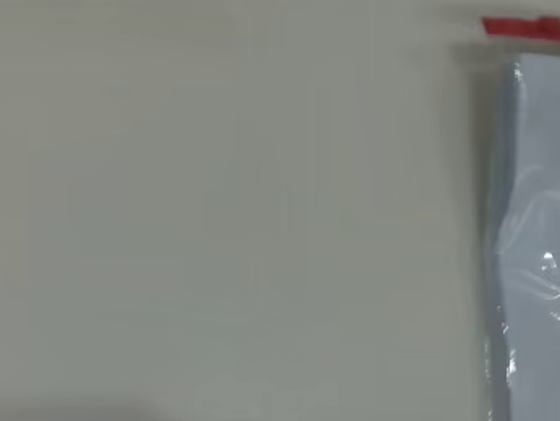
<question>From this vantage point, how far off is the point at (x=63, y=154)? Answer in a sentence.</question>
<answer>The distance from the camera to the point at (x=63, y=154) is 0.446 m.</answer>
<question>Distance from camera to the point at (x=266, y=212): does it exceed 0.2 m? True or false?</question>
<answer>True.</answer>
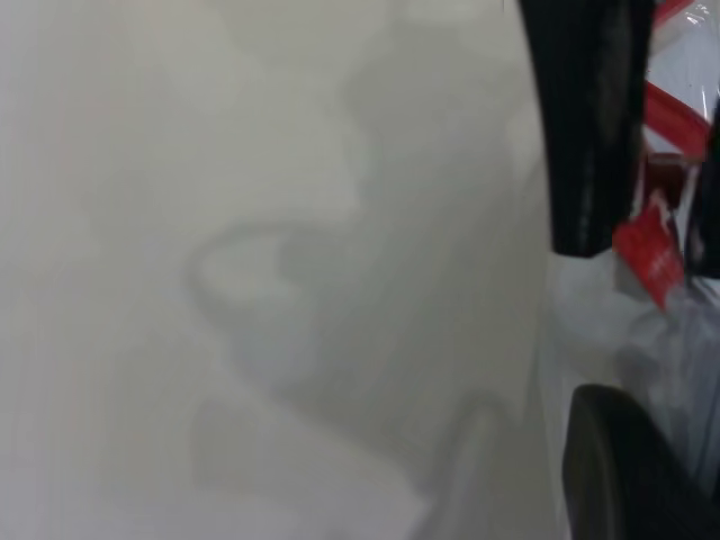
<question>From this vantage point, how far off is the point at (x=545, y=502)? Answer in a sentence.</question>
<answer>The distance from the camera to the point at (x=545, y=502) is 0.235 m.</answer>
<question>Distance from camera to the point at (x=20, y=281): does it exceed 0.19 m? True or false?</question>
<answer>True.</answer>
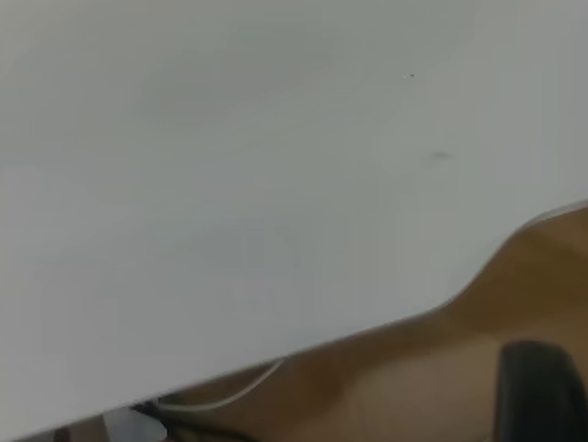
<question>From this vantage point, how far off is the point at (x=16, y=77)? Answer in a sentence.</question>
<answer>The distance from the camera to the point at (x=16, y=77) is 0.456 m.</answer>
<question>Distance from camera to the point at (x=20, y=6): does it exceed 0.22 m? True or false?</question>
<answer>True.</answer>
